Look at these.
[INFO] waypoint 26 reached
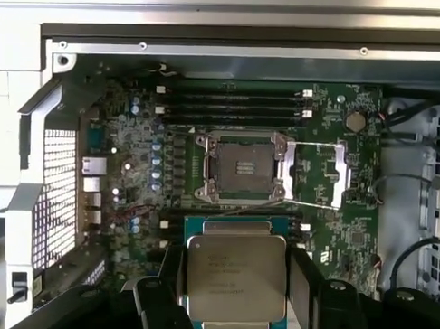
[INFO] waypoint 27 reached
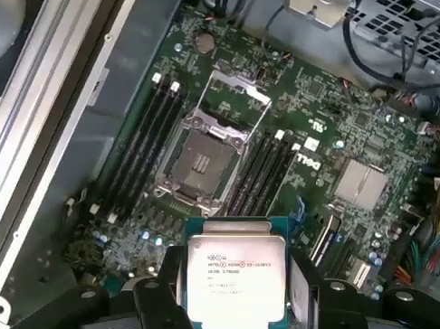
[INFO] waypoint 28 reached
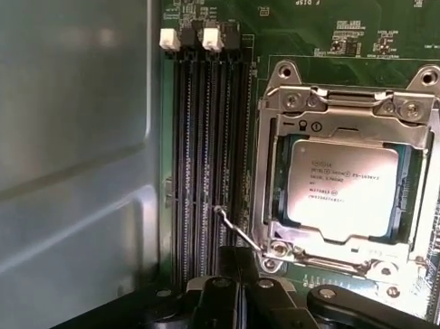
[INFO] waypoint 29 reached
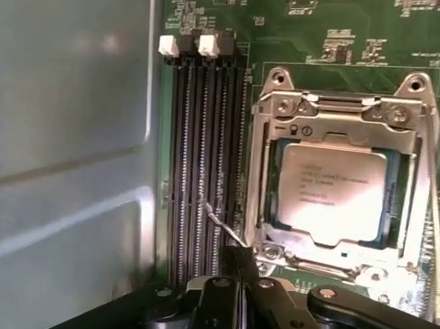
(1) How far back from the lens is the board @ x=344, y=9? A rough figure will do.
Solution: 147 mm
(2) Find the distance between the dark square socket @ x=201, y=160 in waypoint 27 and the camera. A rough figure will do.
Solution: 371 mm
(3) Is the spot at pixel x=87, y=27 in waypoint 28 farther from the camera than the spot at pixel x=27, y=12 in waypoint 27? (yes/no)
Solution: no
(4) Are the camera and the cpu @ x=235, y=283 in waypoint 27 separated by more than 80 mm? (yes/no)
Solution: yes
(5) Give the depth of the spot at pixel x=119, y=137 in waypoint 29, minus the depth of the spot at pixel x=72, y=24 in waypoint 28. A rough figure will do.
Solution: 44 mm
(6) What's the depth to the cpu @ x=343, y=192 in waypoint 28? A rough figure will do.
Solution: 153 mm
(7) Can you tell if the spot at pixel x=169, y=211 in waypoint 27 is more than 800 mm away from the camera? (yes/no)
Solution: no
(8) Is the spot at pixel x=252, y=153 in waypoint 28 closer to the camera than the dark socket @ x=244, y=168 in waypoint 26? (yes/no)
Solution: yes
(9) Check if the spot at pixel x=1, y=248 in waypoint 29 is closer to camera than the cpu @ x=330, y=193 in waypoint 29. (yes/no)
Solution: yes
